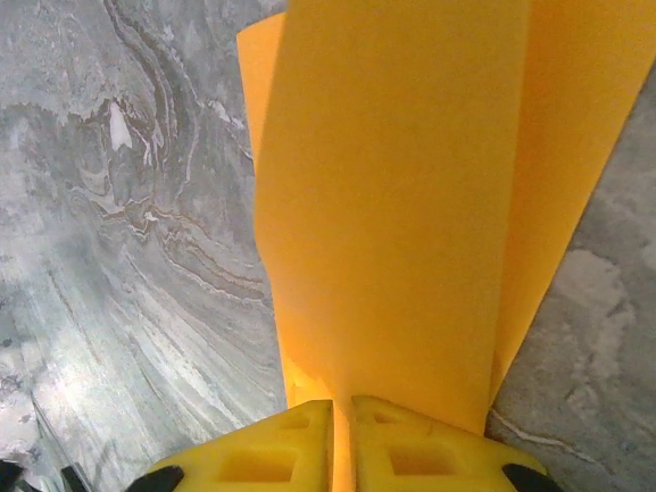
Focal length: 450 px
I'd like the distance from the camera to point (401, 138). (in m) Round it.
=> 0.07 m.
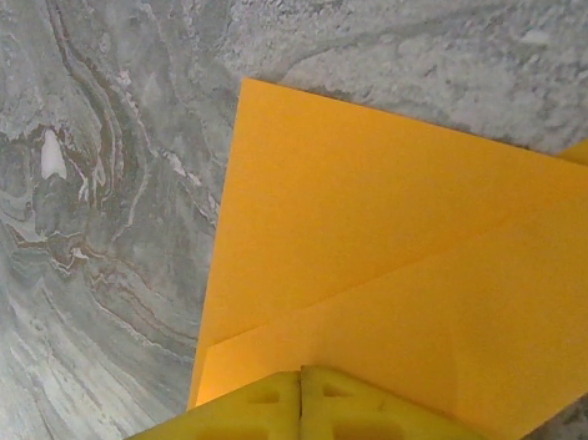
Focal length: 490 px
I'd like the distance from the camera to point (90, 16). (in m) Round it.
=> 0.15 m.
